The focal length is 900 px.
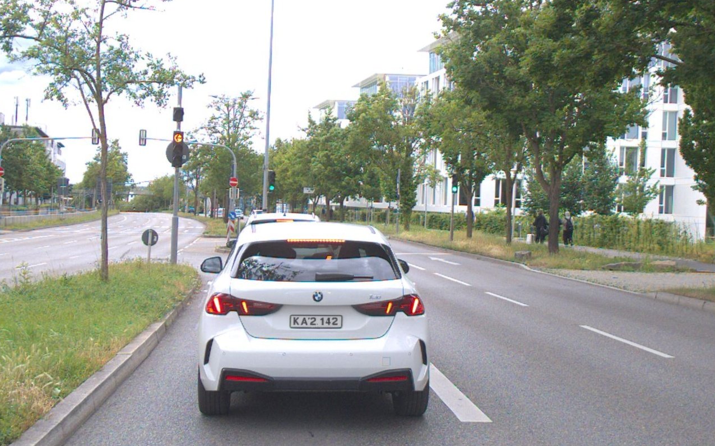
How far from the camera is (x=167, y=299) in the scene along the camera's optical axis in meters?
13.6

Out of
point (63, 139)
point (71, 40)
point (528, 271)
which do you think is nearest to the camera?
point (71, 40)

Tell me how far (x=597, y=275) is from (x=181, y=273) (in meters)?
11.7

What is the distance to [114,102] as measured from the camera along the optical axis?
15990 mm

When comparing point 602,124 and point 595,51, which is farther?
point 602,124

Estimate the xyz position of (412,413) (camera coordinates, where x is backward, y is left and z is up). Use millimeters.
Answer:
(-6602, -399, -1318)

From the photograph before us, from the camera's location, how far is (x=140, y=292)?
1424cm

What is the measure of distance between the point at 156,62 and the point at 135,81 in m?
1.18

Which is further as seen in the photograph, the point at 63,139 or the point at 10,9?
the point at 63,139

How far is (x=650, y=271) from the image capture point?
26.8 m

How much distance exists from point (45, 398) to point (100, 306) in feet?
19.9

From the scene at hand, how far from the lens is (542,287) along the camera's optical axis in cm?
2052

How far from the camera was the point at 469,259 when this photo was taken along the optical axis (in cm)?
3293

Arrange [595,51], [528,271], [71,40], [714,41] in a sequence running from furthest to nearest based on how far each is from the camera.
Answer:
[528,271] → [714,41] → [595,51] → [71,40]

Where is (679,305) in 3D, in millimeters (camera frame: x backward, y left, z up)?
(-16695, -5814, -1431)

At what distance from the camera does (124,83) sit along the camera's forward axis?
15.2m

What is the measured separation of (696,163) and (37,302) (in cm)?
2733

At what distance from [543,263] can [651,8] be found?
35.8 ft

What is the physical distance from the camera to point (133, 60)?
15.1 meters

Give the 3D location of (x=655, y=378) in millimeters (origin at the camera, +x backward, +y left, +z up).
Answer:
(-9226, -2973, -1485)

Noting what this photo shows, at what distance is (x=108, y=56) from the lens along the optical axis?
15.1 metres

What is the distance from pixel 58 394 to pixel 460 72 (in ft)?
87.8

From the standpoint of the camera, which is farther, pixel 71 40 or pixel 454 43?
pixel 454 43
